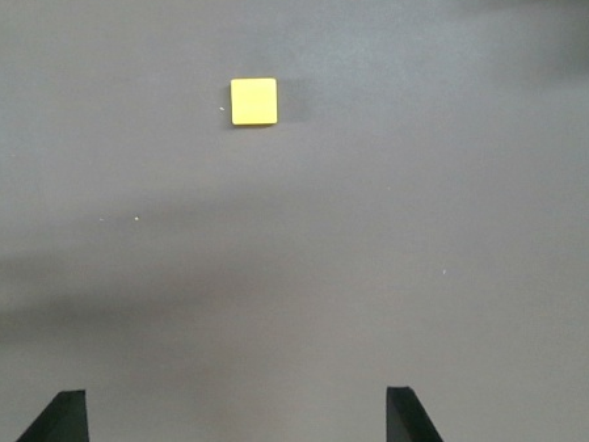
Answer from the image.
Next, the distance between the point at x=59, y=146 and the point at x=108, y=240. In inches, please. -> 5.1 inches.
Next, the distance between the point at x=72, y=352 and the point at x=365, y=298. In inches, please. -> 15.3 inches.
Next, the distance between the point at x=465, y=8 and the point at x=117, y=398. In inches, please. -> 25.6 inches.
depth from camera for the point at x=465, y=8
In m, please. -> 0.579 meters.
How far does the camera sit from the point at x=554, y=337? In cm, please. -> 66.3 centimeters.
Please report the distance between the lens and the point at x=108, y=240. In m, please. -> 0.626 meters.
